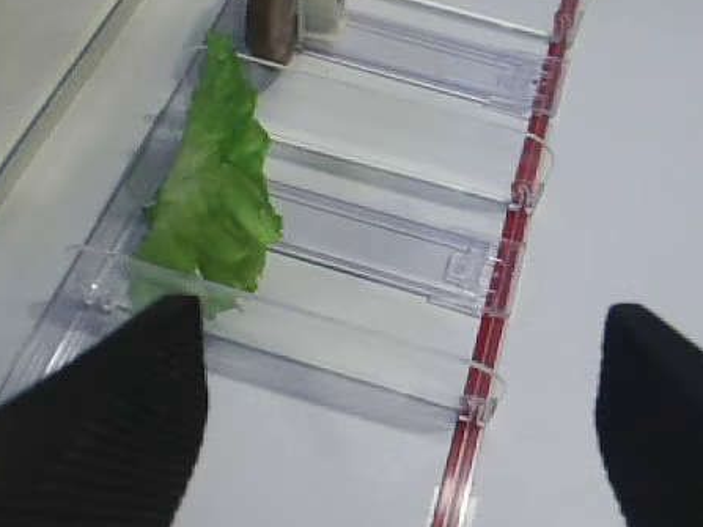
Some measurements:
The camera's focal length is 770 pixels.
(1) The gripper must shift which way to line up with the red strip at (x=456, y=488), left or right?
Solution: right
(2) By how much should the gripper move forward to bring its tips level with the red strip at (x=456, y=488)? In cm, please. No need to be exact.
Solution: 13 centimetres
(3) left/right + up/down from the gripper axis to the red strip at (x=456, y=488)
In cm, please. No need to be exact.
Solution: right 2 centimetres, down 16 centimetres
